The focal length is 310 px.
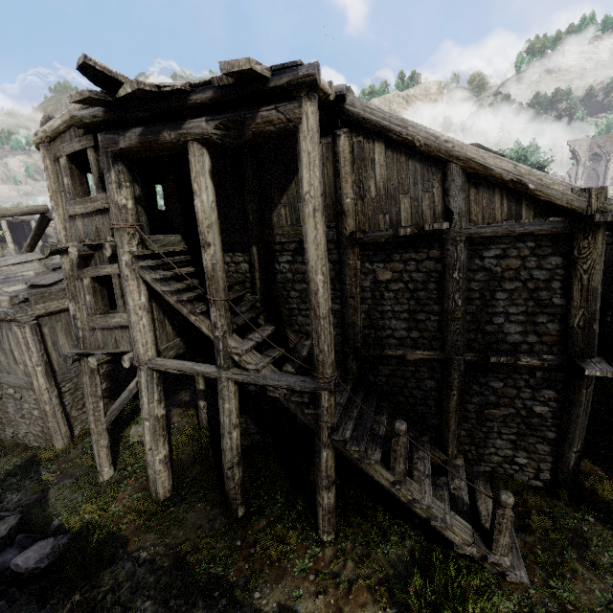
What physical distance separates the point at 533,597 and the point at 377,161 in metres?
8.97

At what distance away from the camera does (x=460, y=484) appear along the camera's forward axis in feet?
23.4

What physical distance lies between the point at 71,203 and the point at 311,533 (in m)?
9.68

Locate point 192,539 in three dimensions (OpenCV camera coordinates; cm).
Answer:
(-275, 560, 736)

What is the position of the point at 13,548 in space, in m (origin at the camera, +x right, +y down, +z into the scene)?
(-7.09, 5.86, 7.43)

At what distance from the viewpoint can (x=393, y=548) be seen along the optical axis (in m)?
6.57

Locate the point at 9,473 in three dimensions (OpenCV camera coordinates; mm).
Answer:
(-9794, 5504, 10094)

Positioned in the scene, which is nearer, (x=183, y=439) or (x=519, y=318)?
(x=519, y=318)

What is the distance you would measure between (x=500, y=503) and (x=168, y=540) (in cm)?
741

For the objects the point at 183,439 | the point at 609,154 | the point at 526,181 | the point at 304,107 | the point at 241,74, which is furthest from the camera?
the point at 609,154

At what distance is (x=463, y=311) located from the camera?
6957 millimetres

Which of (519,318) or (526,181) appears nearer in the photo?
(526,181)

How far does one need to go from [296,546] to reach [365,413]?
130 inches

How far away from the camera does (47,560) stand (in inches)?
271

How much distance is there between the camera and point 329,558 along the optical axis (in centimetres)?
659

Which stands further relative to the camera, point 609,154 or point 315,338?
point 609,154

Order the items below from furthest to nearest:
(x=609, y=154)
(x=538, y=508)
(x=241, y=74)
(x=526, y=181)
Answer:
(x=609, y=154) → (x=538, y=508) → (x=526, y=181) → (x=241, y=74)

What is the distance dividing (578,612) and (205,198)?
393 inches

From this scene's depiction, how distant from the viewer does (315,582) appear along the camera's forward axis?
620 cm

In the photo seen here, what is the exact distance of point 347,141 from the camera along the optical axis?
6961 mm

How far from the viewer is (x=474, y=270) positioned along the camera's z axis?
6828mm

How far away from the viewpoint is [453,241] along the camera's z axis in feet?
22.0

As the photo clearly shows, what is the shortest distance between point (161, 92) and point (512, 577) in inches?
430
